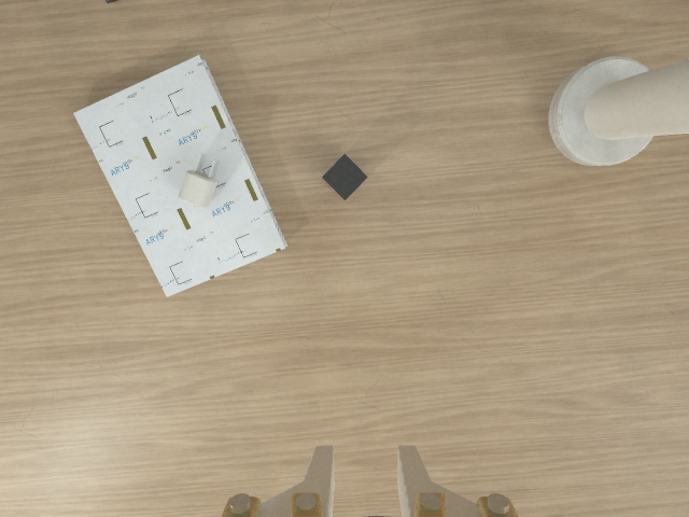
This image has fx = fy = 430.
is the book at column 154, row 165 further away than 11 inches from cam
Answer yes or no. Yes.
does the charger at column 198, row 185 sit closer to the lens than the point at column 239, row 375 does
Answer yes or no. Yes.
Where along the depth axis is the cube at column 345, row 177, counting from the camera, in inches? 14.8 inches.
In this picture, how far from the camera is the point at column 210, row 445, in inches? 18.0 inches.
